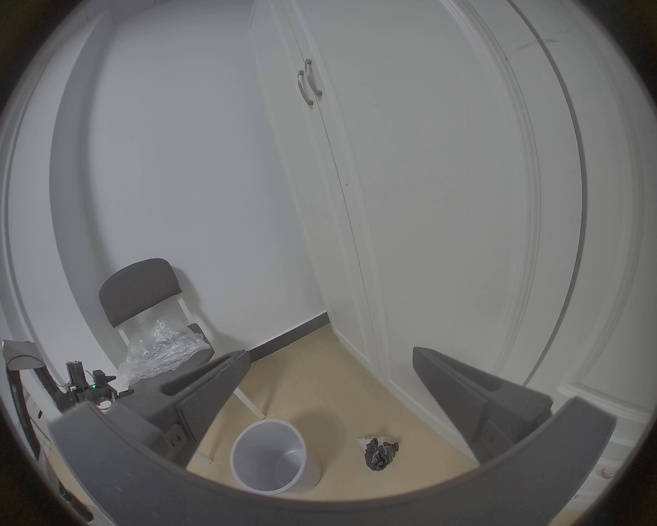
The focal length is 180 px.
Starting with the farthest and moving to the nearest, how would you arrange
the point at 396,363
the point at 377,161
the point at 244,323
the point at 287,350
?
the point at 287,350, the point at 244,323, the point at 396,363, the point at 377,161

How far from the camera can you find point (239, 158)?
0.75 meters

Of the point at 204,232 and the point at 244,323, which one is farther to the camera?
the point at 244,323

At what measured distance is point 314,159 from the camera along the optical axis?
0.43 metres

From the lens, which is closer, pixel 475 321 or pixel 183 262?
pixel 475 321

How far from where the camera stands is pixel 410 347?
379 millimetres

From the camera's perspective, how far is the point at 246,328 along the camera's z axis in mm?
931

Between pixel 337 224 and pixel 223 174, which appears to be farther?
pixel 223 174

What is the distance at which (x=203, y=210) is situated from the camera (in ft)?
2.37

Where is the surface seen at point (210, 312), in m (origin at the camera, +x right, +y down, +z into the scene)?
(-0.633, 0.262, 0.821)

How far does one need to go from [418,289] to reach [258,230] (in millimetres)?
810

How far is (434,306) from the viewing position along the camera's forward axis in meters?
0.28

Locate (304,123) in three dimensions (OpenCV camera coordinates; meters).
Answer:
(-0.065, -0.380, 0.400)

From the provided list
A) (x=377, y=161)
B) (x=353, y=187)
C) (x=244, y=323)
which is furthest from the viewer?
(x=244, y=323)

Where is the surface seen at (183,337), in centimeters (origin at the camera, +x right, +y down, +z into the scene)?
(-49.3, 25.2, 46.8)

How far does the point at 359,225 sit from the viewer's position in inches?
15.09

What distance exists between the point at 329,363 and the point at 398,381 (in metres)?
0.46

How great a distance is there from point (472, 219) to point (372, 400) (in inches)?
29.80

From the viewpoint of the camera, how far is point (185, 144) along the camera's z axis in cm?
60.2

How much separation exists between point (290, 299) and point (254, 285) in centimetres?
22.7

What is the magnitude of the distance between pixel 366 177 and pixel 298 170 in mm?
336

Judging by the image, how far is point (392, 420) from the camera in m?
0.50

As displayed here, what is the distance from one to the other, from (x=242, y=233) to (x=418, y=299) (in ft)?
2.74
